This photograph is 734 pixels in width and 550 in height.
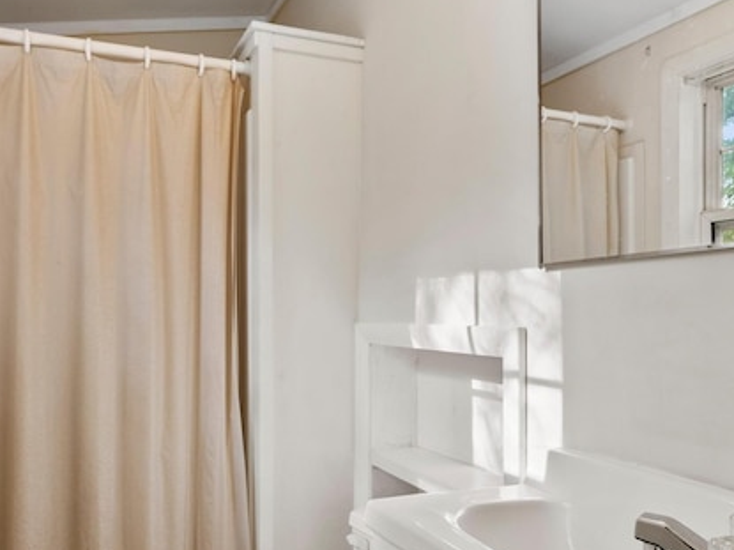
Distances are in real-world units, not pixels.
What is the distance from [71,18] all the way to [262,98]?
1.25 metres

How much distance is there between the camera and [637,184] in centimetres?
107

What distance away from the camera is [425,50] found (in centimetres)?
166

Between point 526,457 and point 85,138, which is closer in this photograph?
point 526,457

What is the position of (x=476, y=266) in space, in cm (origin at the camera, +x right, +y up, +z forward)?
(23, 2, 144)

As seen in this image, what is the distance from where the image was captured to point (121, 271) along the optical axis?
1.84 meters

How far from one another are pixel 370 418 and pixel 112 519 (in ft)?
2.50

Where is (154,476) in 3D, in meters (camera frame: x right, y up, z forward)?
(-0.59, -0.56, 1.79)

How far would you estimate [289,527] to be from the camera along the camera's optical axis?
1.87 metres

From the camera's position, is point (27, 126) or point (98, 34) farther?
point (98, 34)

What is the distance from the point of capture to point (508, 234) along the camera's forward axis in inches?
53.1

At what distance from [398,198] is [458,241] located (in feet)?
1.05

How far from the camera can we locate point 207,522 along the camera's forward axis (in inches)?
72.7

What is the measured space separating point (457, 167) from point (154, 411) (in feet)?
3.43

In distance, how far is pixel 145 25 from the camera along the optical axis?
8.90 feet

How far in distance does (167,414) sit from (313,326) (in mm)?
488

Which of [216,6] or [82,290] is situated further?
[216,6]

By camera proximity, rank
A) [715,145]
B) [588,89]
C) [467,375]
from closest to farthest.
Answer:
[715,145]
[588,89]
[467,375]

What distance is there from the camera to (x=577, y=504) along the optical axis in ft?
3.54

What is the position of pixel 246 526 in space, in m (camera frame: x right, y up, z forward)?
(-0.35, -0.73, 1.87)

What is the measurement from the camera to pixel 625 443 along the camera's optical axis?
3.46 ft

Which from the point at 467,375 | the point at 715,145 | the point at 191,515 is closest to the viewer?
the point at 715,145

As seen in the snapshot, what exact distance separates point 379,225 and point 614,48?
85cm
